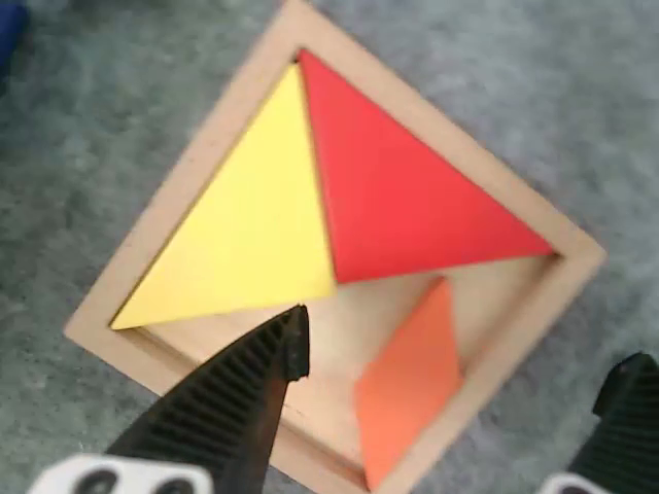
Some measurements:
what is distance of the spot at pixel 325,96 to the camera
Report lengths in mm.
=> around 138 millimeters
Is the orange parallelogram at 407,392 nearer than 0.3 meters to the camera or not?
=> yep
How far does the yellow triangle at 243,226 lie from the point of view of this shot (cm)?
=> around 14.4 centimeters
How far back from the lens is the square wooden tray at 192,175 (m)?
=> around 0.139 meters
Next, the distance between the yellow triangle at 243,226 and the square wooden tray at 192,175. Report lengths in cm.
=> around 2.1 centimeters
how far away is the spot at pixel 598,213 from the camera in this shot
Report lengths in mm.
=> around 157 millimeters
